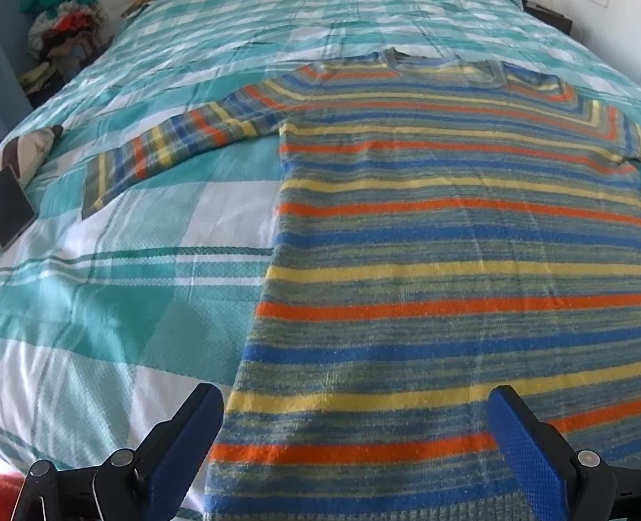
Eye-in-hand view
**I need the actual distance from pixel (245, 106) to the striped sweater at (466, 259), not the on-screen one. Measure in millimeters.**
304 mm

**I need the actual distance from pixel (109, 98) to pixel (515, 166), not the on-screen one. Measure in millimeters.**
711 mm

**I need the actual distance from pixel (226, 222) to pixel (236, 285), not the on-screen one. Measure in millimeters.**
59 mm

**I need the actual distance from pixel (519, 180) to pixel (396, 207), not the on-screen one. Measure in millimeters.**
111 mm

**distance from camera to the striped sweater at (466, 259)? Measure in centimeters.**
19.1 cm

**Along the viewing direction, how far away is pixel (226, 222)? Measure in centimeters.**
24.2 cm

